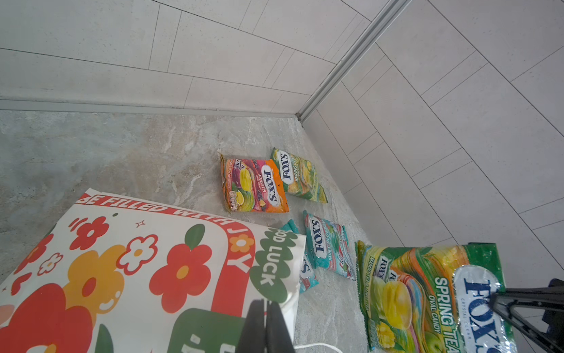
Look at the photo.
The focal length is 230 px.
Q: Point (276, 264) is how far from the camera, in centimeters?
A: Looks like 17 cm.
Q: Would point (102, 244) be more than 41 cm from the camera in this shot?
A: No
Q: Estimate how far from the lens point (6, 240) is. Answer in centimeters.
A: I'd say 25 cm.
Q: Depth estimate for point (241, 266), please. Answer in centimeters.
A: About 16 cm from the camera.
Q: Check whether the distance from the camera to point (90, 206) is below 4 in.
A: No
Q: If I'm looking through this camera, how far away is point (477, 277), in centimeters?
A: It's about 27 cm away.
